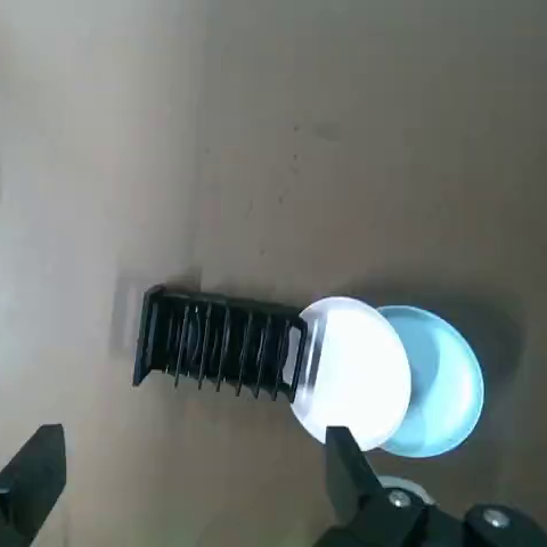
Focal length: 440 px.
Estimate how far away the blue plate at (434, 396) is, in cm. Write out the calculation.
Real size ≈ 17.0 cm
Edges: (430, 313), (433, 456)
Size in pixels = sqrt((433 - 430)^2 + (456 - 313)^2) = 143 px
Depth = focal length * real size / size in pixels = 440 * 17.0 / 143 = 52.3 cm
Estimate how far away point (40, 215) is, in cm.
61.1
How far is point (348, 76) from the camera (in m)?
0.583
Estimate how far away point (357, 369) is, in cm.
56.6
